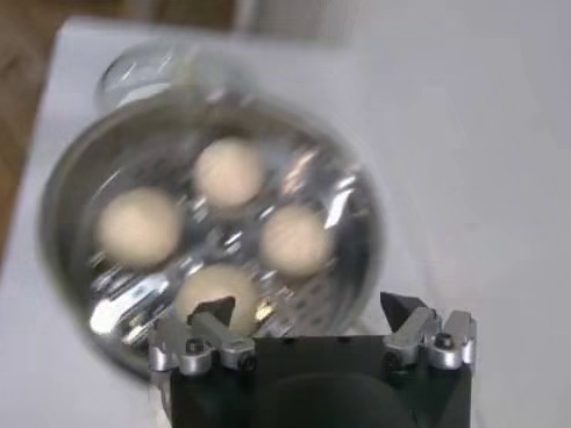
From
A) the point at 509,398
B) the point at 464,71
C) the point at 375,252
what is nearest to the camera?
the point at 375,252

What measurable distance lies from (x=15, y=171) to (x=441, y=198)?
1.422 meters

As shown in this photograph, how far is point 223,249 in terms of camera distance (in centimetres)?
40.9

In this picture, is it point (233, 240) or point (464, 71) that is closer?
point (233, 240)

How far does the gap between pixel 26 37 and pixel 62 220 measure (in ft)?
5.342

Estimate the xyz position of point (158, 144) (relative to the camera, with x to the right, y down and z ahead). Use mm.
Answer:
(-146, -79, 447)

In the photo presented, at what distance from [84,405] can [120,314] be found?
0.542ft

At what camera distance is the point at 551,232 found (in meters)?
0.446

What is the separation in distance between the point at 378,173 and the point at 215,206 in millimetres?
320

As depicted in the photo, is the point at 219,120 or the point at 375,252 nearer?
the point at 375,252

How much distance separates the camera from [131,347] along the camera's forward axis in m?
0.336

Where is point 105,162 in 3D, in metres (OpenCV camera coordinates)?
(-0.191, -0.055, 0.412)

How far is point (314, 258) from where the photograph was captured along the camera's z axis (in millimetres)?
386

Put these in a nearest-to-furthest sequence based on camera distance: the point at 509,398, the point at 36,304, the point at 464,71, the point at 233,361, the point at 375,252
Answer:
the point at 233,361
the point at 375,252
the point at 509,398
the point at 36,304
the point at 464,71

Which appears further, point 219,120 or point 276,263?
point 219,120

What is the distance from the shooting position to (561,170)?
17.88 inches

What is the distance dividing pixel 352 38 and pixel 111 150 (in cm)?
57.1

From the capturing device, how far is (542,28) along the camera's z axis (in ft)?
1.583

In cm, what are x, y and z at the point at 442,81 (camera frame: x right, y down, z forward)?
(23.6, -19.8, 57.0)

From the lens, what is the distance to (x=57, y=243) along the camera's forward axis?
0.355 meters

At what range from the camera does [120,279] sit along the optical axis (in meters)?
0.369

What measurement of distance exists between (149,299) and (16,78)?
5.287 feet

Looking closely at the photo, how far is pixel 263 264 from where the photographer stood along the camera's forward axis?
40.4 cm
